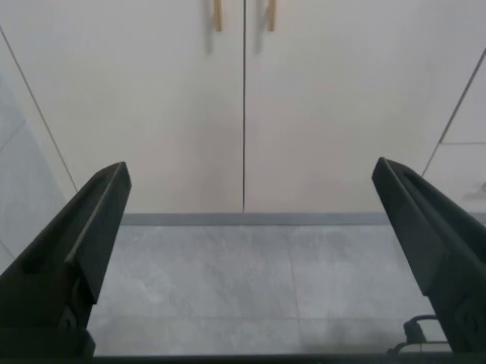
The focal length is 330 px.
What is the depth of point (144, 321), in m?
0.727
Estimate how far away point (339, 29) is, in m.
0.478
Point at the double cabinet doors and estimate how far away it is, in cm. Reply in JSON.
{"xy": [159, 101], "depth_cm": 56.1}
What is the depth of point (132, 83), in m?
0.536
